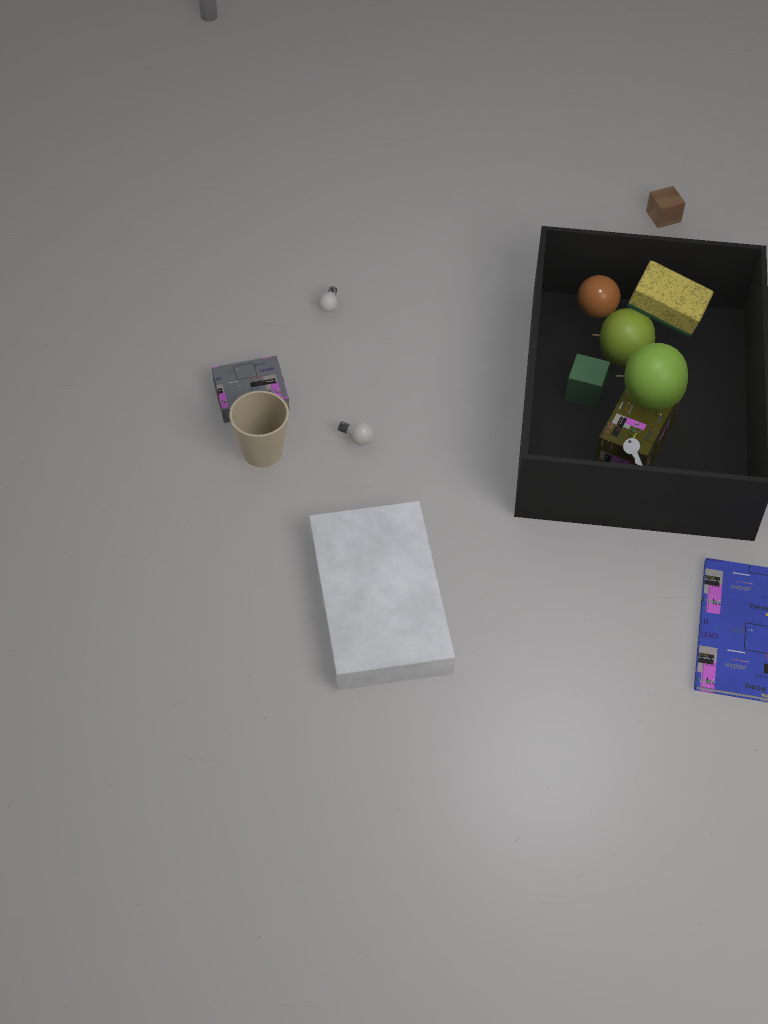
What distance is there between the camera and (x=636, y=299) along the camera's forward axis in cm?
202.2

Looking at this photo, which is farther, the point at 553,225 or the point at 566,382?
the point at 553,225

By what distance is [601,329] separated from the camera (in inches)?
80.97

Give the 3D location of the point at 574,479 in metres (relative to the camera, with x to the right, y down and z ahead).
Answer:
(0.230, -0.039, 1.861)

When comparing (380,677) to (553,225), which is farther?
(553,225)

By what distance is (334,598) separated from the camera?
1.818m

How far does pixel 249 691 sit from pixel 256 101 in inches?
41.33

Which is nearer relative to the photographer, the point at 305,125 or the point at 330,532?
the point at 330,532

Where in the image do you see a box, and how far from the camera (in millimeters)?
(247,381), 2028 millimeters

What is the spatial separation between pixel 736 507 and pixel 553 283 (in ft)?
1.517

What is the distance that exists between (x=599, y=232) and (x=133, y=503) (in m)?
0.717

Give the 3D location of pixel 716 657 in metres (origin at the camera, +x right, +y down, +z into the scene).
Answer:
(0.390, 0.171, 1.807)

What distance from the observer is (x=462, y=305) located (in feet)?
7.054

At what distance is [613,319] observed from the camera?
2.035 meters

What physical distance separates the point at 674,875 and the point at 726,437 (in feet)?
2.026

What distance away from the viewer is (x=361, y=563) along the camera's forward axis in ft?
6.062

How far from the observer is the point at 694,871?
1661mm

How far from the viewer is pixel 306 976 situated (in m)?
1.591
